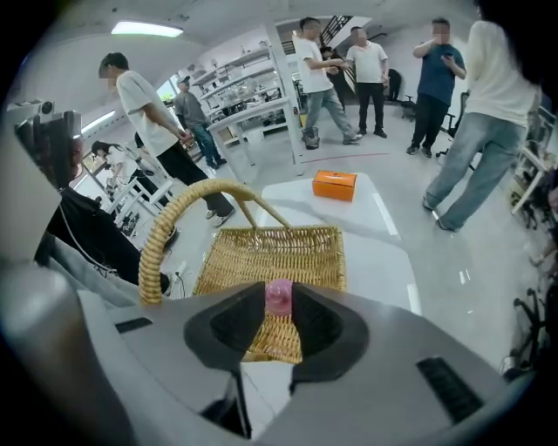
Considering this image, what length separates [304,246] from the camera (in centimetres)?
18.7

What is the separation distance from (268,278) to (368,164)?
64.14 inches

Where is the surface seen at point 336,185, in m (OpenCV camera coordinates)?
(0.201, -0.125, 0.437)

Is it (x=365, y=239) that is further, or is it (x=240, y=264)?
(x=365, y=239)

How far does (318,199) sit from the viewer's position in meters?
0.509

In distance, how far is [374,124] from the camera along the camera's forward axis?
1.999 meters

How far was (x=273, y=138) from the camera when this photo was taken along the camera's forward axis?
2.522 meters

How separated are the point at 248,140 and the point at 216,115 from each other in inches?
47.95

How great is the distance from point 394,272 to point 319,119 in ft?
12.320

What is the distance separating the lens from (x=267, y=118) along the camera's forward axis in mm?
2984

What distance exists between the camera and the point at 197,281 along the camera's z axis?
0.562 feet

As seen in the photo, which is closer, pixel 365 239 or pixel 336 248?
pixel 336 248

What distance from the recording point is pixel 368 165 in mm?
1234

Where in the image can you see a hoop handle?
(161, 227)

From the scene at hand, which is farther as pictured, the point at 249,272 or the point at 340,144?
the point at 340,144

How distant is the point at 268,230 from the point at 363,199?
16.77 inches

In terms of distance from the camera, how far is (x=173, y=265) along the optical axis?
3.537ft

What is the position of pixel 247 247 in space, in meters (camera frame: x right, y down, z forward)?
(-0.057, 0.048, 0.222)
